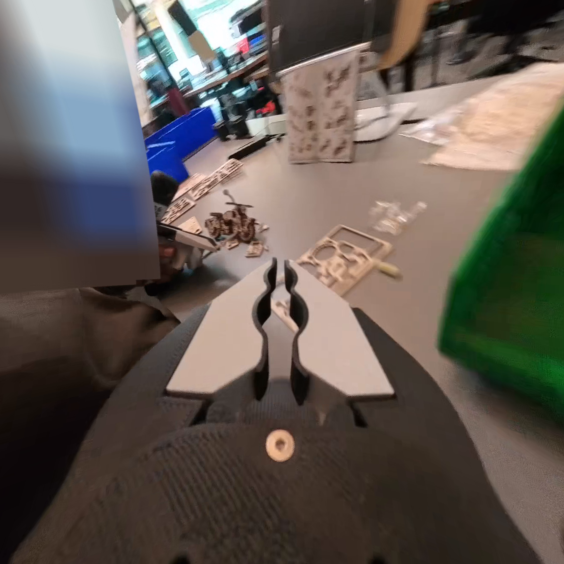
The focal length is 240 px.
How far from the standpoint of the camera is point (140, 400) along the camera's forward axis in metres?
0.062

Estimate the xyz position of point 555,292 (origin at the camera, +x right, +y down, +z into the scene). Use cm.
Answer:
(23.2, 0.9, 20.1)

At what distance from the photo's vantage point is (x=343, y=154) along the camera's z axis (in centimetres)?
47.5

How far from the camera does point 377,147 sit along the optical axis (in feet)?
1.555

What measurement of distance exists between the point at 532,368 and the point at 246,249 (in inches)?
14.19

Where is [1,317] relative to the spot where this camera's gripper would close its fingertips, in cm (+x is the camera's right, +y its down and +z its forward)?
(-24.9, 4.6, 5.7)

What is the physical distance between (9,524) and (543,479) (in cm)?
34.8

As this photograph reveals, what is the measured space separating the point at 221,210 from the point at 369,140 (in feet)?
1.170

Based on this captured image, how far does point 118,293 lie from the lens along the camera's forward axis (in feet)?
1.361

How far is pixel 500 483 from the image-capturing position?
148mm

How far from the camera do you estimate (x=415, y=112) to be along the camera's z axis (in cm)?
51.3

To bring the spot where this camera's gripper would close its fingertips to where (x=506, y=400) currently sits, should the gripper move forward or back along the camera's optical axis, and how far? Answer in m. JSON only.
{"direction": "forward", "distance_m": 0.019}

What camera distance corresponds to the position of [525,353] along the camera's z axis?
0.467 feet

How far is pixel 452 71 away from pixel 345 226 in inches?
126.44

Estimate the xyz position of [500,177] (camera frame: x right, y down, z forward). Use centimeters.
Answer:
(28.4, -13.6, 30.7)

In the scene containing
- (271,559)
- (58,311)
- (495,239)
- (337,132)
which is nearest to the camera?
(271,559)

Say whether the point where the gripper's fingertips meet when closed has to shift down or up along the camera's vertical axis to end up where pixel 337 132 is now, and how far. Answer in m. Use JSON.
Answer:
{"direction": "up", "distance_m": 0.281}

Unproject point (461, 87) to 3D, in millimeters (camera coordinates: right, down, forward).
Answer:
(387, -421, 511)

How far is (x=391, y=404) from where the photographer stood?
0.062 m

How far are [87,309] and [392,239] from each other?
0.410m

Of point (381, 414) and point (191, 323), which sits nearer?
point (381, 414)

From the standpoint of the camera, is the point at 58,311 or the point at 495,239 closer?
the point at 495,239

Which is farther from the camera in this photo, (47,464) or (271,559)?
(47,464)

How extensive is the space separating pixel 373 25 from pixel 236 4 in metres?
6.032

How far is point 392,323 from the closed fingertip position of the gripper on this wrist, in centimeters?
15.1

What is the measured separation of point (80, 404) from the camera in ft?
0.744

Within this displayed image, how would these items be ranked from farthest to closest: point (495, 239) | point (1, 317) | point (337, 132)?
point (337, 132) → point (1, 317) → point (495, 239)
